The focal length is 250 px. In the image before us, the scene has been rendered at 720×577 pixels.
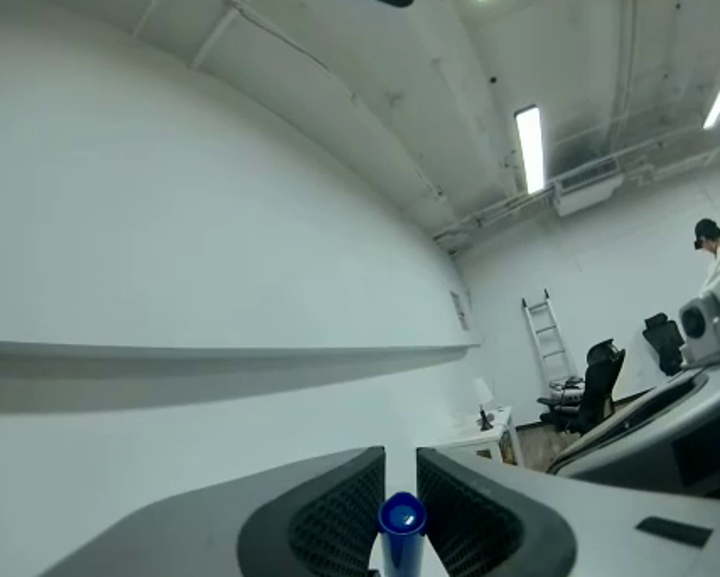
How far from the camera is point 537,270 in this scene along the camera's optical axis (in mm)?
3214

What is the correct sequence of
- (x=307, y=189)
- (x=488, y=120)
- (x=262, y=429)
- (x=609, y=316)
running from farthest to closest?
(x=609, y=316)
(x=488, y=120)
(x=307, y=189)
(x=262, y=429)

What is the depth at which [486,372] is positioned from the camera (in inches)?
131.27

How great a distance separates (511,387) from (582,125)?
347.5cm

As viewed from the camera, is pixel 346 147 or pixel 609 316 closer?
pixel 346 147

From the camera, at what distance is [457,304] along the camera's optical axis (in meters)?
3.123

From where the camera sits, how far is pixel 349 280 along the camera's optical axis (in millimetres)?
1360

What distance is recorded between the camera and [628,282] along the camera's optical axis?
2.373 meters

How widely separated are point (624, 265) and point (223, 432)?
445.4cm

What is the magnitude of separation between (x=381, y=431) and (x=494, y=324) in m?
2.904

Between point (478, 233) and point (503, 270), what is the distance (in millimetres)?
737

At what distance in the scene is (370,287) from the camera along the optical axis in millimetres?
1498

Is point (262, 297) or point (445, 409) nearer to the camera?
point (262, 297)

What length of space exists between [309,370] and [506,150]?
2820 mm

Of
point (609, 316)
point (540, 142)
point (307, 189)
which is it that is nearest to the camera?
point (307, 189)

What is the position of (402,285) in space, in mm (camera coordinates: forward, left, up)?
(1896, -314, 23)

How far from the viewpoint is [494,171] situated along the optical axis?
8.434 ft

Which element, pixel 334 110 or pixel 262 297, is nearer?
pixel 262 297

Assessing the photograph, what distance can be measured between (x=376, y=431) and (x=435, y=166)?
2452 mm

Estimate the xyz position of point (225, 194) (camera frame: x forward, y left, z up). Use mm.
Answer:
(924, 513, 364)

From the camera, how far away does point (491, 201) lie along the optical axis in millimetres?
3091

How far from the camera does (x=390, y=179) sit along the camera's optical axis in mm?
2283

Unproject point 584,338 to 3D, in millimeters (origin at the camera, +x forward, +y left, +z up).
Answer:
(2610, -2995, -579)
